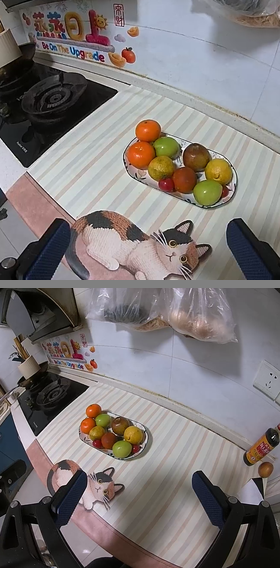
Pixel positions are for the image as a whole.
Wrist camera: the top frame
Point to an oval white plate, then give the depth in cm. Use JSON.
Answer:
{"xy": [233, 172], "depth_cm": 44.3}

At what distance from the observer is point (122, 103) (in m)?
0.67

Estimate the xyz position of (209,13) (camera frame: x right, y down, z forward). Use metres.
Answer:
(0.164, -0.312, 0.407)

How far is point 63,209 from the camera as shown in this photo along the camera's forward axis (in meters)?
0.43

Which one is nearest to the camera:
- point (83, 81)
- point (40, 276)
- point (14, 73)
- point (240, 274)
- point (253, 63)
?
point (40, 276)

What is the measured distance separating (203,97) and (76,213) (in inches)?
18.84

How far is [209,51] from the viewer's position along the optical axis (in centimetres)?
48.0

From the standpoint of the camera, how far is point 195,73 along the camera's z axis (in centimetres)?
55.5

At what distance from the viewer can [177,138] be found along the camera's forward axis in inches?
20.40

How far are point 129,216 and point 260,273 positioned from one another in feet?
1.24

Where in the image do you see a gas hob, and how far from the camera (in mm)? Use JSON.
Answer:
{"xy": [46, 109], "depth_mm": 634}

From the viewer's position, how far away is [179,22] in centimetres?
47.3

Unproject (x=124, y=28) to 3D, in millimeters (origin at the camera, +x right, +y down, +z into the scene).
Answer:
(-55, -367, 596)

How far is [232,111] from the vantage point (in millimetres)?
556

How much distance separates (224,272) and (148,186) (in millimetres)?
257

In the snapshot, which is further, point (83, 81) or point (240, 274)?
point (83, 81)

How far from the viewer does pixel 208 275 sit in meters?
0.32

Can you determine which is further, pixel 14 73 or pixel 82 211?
pixel 14 73

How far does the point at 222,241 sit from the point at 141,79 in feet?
1.85
